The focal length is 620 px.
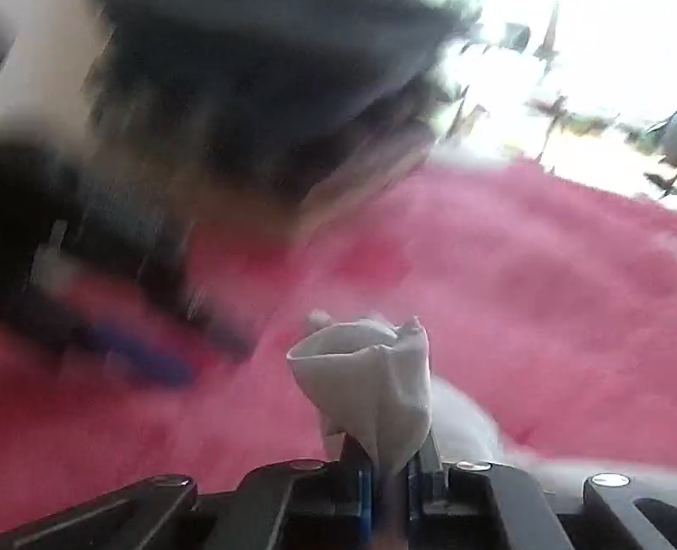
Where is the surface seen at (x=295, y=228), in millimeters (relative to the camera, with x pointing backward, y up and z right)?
(-417, 30, -28)

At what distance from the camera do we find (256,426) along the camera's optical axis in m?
0.262

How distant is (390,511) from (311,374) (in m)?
0.029

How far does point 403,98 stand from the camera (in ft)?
1.324

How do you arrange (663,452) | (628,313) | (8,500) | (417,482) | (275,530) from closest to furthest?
(275,530) < (417,482) < (8,500) < (663,452) < (628,313)

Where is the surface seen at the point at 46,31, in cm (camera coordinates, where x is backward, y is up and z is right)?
(-105.6, 45.9, -56.3)

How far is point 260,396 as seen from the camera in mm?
279

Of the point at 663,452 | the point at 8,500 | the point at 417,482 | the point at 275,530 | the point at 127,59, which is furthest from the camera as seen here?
the point at 127,59

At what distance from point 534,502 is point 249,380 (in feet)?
0.700

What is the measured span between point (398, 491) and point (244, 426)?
0.161 metres

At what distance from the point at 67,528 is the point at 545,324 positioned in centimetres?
33.0

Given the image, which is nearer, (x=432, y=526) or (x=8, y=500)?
(x=432, y=526)

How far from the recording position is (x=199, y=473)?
0.234 meters

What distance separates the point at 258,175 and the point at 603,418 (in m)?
0.266

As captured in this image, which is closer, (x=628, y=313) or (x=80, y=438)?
(x=80, y=438)

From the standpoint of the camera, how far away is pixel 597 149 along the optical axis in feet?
8.299

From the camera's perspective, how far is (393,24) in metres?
0.389

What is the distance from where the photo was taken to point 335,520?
0.094 m

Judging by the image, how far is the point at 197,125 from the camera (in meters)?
0.439

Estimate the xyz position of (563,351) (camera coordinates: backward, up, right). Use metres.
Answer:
(-0.342, -0.043, 0.126)

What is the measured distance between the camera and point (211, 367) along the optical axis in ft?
0.959

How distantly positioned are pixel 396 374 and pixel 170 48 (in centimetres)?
39.5

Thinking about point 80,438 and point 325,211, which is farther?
point 325,211
